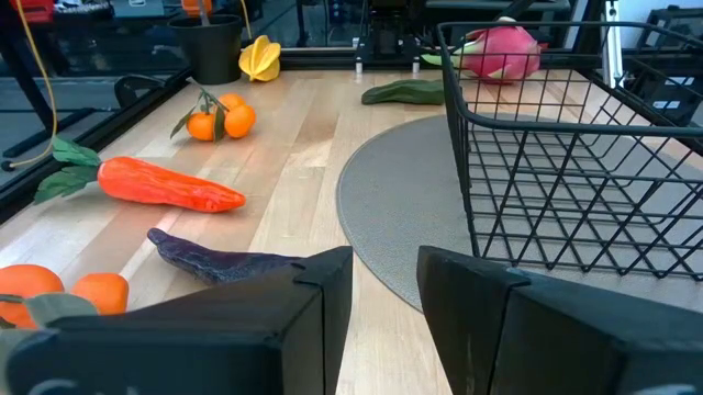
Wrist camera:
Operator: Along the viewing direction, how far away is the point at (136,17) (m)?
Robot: ~2.022 m
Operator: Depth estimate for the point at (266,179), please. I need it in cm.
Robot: ~38.6 cm
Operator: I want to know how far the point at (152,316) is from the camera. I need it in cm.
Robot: ~4.4 cm
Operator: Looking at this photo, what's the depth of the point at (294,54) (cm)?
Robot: ~74.7 cm
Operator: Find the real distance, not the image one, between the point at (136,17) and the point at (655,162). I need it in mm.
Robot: ~2492 mm
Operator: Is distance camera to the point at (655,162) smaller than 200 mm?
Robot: no
